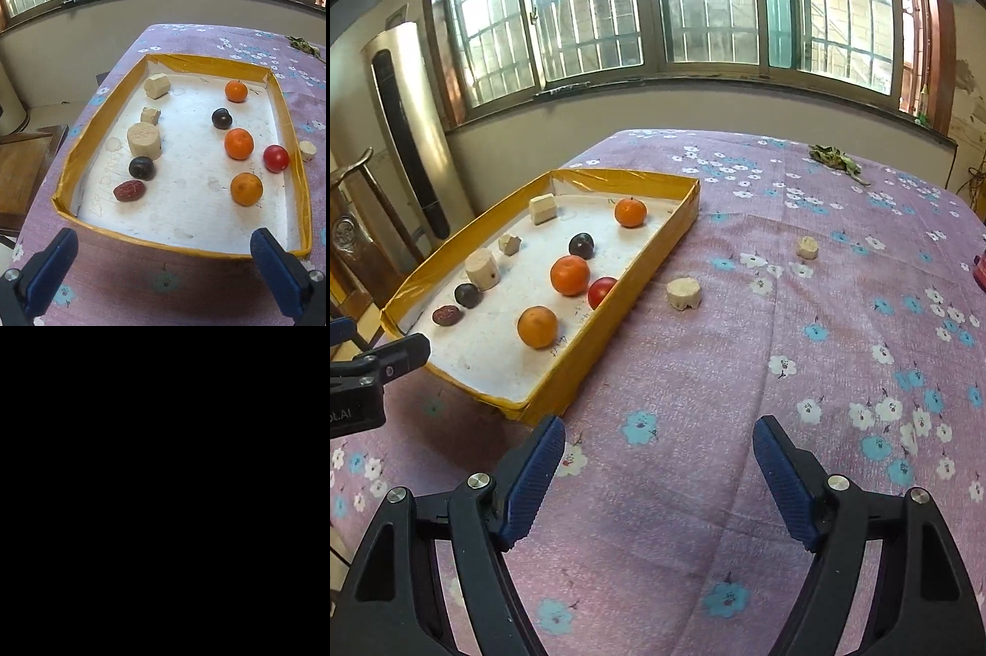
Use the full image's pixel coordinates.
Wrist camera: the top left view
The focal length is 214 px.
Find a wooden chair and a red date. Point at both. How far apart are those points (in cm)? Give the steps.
Wooden chair: at (4, 172), depth: about 62.4 cm
Red date: at (129, 191), depth: about 20.2 cm
Gap across the image: about 55.2 cm
Depth gap = 62.4 - 20.2 = 42.2 cm
Straight-line distance = sqrt(gap across the image^2 + depth gap^2) = sqrt(55.2^2 + 42.2^2) = 69.5 cm
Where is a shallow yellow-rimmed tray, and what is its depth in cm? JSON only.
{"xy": [303, 193], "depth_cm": 16.6}
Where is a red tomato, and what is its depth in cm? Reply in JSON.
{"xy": [276, 158], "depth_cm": 20.9}
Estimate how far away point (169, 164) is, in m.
0.238
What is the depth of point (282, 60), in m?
0.418
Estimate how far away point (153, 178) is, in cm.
22.6
